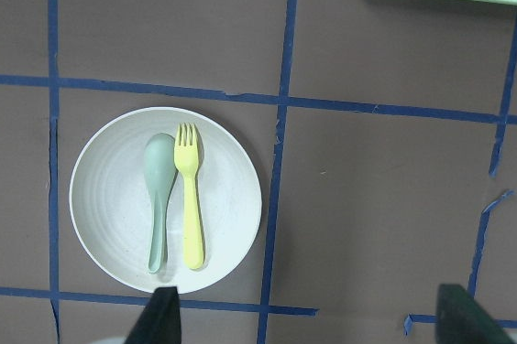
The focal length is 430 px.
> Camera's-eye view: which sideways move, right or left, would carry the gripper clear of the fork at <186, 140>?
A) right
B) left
A
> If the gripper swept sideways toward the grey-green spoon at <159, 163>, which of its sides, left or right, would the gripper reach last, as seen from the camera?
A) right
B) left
B
